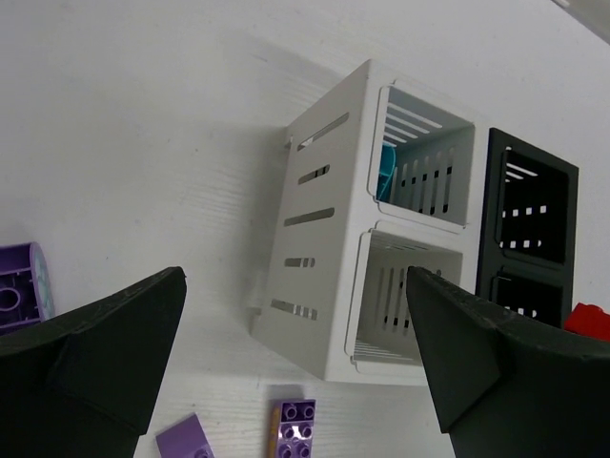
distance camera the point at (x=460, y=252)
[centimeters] approximately 24.4 cm
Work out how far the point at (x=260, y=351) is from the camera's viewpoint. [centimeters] approximately 31.4 cm
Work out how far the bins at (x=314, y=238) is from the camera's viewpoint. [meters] approximately 0.239 m
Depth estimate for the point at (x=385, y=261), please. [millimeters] approximately 312 mm
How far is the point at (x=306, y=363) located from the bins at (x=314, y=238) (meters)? approximately 0.076 m
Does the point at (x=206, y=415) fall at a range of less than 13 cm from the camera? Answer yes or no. no
